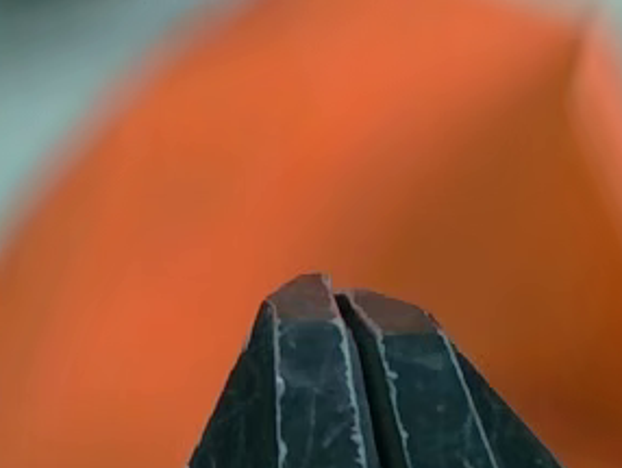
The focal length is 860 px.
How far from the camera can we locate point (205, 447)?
0.07 metres

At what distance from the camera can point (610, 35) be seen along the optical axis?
0.17 m

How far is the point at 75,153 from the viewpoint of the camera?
0.18 metres

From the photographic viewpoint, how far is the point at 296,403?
6.8 cm

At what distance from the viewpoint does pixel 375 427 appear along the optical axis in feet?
0.22

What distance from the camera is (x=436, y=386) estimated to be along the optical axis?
0.07m

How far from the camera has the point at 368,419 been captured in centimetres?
6.8

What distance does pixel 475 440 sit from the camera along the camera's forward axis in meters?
0.07

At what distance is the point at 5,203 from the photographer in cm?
17.7
